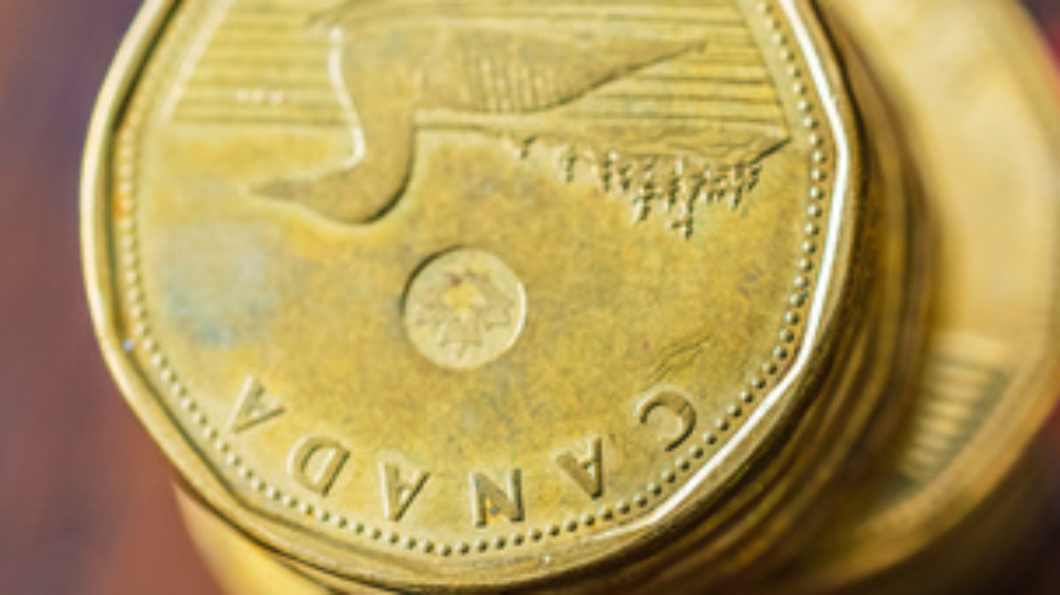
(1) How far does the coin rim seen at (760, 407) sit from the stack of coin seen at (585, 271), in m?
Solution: 0.007 m
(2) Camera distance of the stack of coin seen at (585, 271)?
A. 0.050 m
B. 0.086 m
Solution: B
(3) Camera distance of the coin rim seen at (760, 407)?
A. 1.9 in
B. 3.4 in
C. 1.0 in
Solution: B
